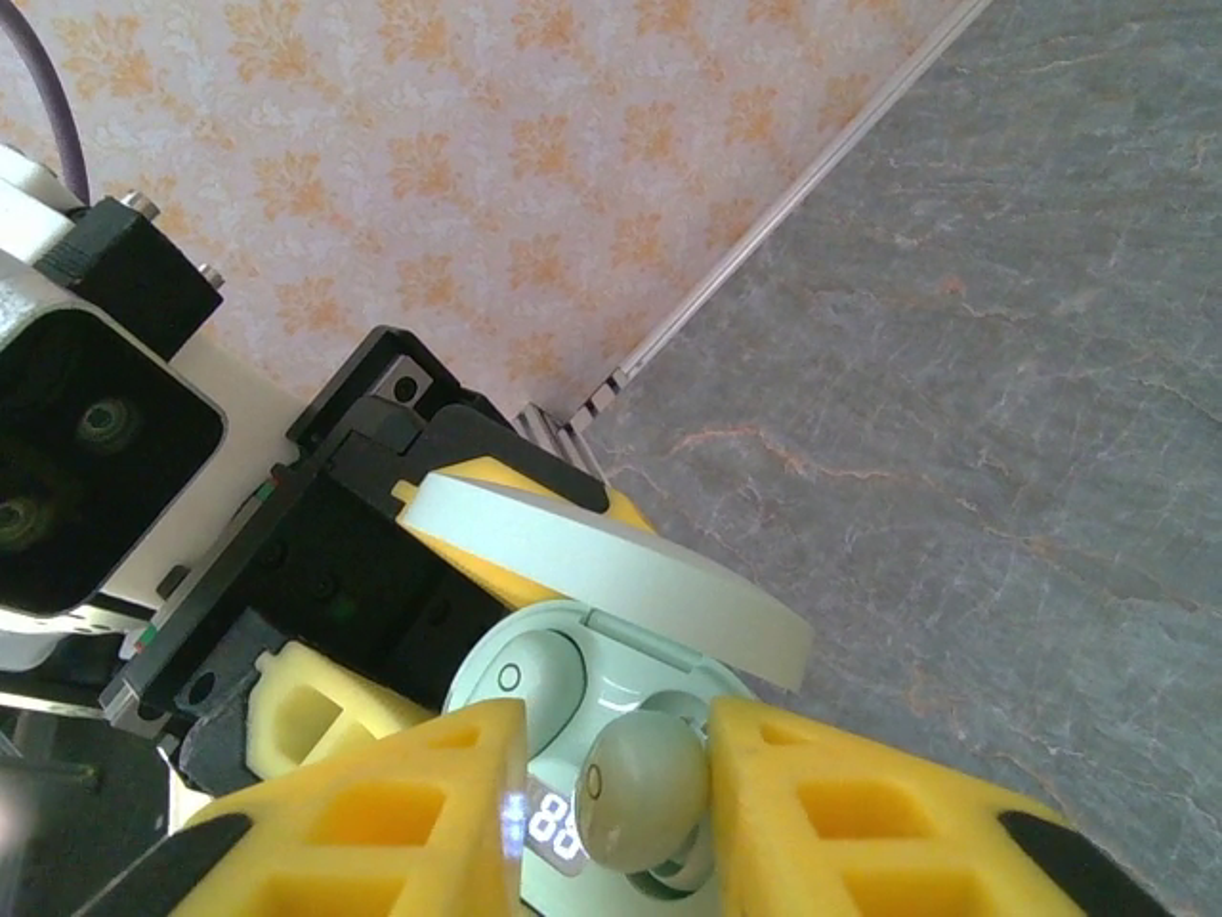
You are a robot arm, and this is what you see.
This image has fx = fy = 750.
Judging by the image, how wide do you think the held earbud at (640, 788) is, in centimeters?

approximately 1.6 cm

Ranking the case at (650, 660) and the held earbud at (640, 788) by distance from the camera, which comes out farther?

the case

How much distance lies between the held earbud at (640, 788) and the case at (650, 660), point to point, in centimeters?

approximately 2.3 cm

